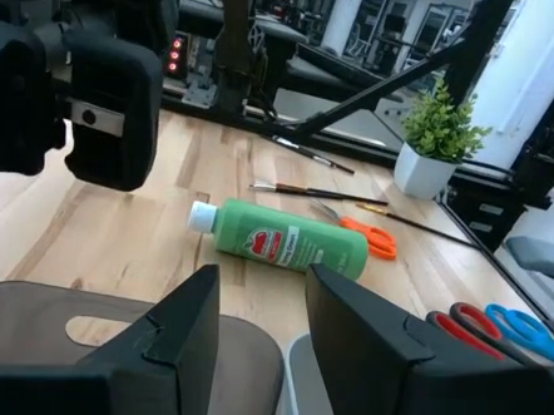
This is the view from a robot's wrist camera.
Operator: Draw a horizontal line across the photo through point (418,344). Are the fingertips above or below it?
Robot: above
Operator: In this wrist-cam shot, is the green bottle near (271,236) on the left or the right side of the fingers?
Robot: right
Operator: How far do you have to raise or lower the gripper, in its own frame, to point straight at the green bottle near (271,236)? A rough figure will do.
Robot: 9 centimetres down
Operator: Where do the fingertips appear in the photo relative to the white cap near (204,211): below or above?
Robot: below
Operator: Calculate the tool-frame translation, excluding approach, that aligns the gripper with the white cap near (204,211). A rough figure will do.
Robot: 3 centimetres left, 7 centimetres down
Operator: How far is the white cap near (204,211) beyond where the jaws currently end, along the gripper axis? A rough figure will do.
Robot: 25 centimetres
